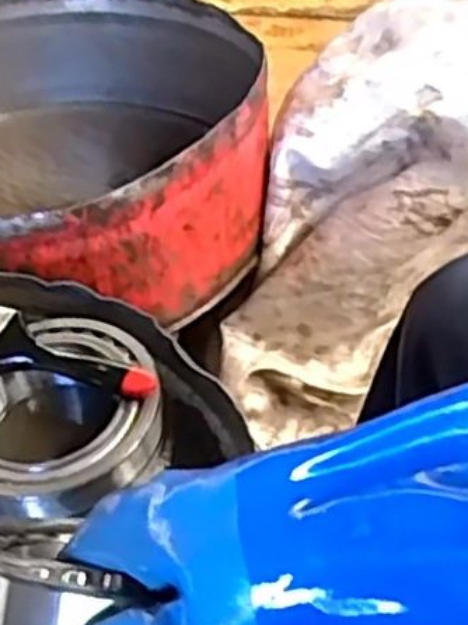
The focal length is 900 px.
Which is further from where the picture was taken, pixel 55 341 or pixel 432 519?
pixel 55 341

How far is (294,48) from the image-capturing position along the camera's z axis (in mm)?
1885

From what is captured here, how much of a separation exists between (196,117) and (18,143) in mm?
257

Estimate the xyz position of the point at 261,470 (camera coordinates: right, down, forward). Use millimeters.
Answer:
(11, 64, 380)

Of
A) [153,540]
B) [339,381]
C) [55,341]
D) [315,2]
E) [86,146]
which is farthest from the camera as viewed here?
[315,2]

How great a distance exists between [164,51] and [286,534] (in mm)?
978

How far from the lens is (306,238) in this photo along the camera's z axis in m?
1.01

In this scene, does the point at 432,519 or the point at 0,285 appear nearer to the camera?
the point at 432,519

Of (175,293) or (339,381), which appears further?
(339,381)

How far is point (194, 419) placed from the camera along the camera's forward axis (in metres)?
0.70

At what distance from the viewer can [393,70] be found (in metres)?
1.01

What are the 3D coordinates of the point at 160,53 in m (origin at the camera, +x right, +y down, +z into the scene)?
(-0.102, -0.363, 1.235)

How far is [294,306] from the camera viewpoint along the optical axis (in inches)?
39.71

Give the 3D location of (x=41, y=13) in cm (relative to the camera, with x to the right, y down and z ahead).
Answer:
(-27.0, -42.0, 121.8)

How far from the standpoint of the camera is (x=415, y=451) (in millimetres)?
366

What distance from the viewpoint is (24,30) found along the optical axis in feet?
4.06

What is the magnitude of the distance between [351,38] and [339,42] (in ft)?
0.05

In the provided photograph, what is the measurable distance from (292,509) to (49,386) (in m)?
0.38

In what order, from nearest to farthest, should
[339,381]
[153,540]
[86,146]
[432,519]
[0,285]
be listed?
[432,519]
[153,540]
[0,285]
[339,381]
[86,146]

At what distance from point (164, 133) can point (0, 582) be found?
90.0 centimetres

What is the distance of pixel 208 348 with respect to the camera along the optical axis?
1.08 m

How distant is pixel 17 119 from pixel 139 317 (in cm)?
70.5

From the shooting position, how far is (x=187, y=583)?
1.240 ft
